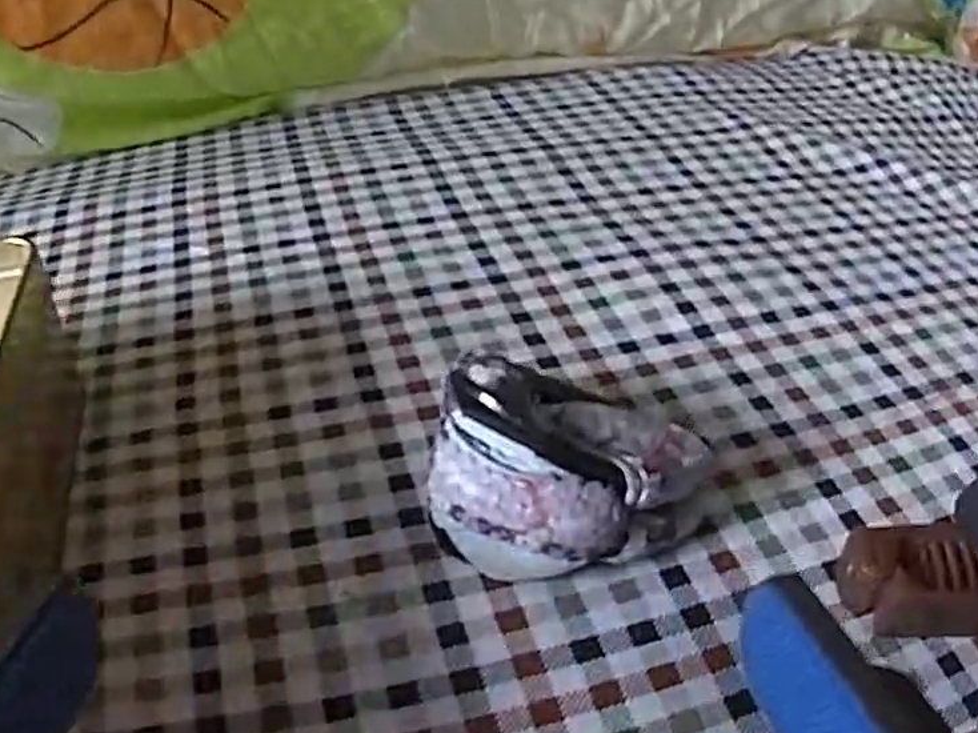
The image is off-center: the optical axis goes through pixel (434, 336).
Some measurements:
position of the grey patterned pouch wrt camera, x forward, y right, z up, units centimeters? [17.0, 3.1, -2.5]
